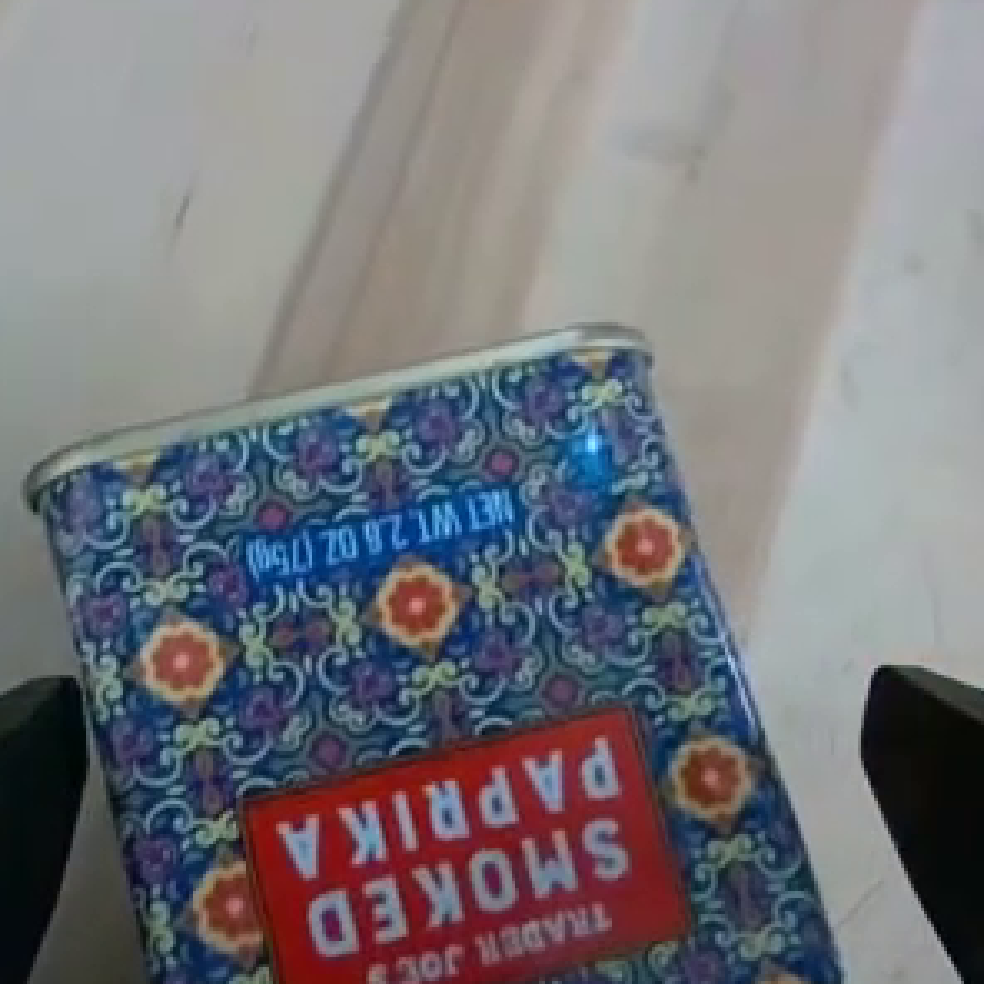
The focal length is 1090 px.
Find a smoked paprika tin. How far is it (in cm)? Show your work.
Position in the image: (490, 942)
Endpoints: (132, 879), (758, 727)
Apparent span = √((758 - 132)² + (879 - 727)²) = 644 px
Physical span ≈ 5.9 cm
Depth = focal length · physical span / apparent span = 1090 · 5.9 / 644 = 10.0 cm
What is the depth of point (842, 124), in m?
0.168
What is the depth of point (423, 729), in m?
0.100
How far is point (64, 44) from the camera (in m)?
0.165
